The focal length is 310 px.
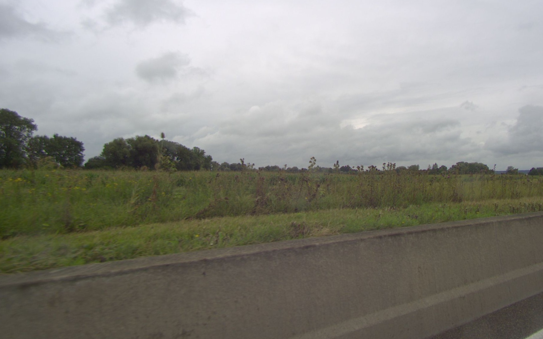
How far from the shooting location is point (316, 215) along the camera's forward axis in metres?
3.67

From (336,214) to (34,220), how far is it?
10.2 ft

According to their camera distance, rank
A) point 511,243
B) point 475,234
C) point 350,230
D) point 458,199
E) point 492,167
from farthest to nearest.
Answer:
point 492,167
point 458,199
point 511,243
point 475,234
point 350,230

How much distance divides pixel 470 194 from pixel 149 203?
6.31 m

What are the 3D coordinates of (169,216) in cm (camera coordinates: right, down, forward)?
(-113, 50, 348)

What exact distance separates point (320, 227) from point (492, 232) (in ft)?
7.33

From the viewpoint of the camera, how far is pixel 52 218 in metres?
3.10

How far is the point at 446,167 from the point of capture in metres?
7.00

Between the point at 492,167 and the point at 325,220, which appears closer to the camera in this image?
the point at 325,220

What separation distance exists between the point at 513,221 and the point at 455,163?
302 centimetres

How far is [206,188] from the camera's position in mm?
4465

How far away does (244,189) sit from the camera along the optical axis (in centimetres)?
426

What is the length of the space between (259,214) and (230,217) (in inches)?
16.0

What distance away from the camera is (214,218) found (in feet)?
11.2

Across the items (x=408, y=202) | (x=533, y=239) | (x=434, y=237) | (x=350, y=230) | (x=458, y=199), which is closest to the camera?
(x=350, y=230)

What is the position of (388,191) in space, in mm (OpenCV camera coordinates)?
(2026, 374, 5254)

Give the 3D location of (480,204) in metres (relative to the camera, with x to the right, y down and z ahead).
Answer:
(3.44, 0.55, 4.94)

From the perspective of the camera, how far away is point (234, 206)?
3.91m

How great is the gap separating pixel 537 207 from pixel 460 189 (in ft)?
5.93

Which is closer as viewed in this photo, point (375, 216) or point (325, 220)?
point (325, 220)

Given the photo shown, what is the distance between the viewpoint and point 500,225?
142 inches

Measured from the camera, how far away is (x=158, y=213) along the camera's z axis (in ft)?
11.4

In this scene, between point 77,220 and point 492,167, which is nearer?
point 77,220
